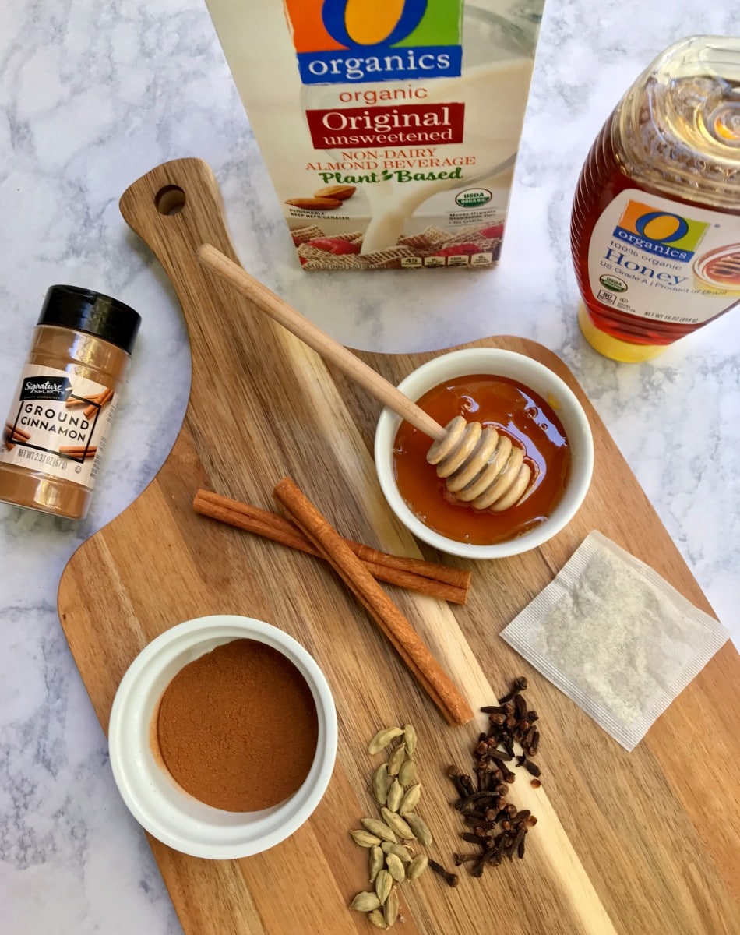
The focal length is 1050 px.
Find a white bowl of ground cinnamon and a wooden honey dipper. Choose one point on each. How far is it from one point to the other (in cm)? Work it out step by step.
White bowl of ground cinnamon: at (223, 735), depth ≈ 37.2 cm
Wooden honey dipper: at (451, 445), depth ≈ 36.5 cm
Offset across the image ≈ 13.1 cm
Depth offset = 37.2 − 36.5 = 0.7 cm
Straight-line distance = √(offset across the image² + depth offset²) = √(13.1² + 0.7²) = 13.1 cm
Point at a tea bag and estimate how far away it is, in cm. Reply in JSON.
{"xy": [614, 637], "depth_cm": 38.2}
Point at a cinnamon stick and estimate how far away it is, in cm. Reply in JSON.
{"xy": [368, 555], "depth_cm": 38.8}
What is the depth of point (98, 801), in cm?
39.9
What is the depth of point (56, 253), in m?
0.448
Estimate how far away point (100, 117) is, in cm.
46.0
